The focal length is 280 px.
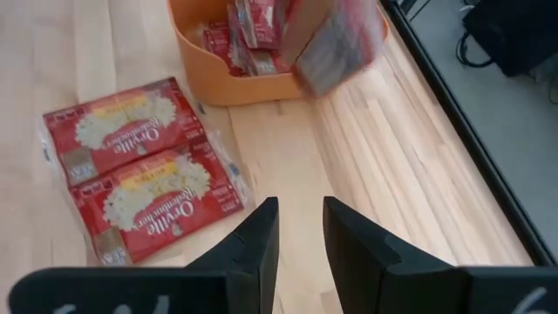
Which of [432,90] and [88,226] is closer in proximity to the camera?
[88,226]

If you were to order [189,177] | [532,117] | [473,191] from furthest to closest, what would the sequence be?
1. [532,117]
2. [473,191]
3. [189,177]

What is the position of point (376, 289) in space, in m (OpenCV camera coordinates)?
(0.022, 0.029, 0.063)

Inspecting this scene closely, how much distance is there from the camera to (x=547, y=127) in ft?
6.244

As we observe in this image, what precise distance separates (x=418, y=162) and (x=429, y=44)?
1.931 metres

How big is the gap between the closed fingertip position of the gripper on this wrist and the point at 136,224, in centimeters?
25.0

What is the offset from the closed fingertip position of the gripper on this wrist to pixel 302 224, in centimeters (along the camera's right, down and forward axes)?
(2.2, 6.5, 24.8)

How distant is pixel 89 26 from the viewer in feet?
1.326

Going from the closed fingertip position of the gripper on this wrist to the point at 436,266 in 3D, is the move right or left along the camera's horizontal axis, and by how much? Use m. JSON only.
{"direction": "right", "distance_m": 0.022}

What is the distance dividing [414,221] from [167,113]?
36.8cm

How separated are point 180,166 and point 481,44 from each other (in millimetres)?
2461

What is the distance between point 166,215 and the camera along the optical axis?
309 millimetres

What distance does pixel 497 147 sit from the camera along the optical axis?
170.7 centimetres

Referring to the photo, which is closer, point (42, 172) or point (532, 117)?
point (42, 172)

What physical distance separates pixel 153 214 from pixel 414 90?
475 millimetres

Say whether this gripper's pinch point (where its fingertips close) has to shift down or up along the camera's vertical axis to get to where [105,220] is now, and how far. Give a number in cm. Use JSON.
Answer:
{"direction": "down", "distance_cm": 4.5}

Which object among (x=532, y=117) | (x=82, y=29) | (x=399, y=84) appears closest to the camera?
(x=82, y=29)

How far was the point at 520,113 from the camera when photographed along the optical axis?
74.69 inches

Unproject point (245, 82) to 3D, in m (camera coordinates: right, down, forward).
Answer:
(-0.038, -0.091, 0.340)

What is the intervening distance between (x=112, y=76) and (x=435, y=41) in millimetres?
2238

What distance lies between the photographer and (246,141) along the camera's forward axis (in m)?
0.387

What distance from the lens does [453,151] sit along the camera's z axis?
1.558 feet

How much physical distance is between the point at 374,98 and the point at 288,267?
1.025ft

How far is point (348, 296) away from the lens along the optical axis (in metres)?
0.079

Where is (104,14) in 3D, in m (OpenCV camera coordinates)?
(-0.259, -0.216, 0.421)

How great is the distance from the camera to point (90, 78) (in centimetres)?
37.1

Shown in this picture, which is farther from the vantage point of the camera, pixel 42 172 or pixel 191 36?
pixel 191 36
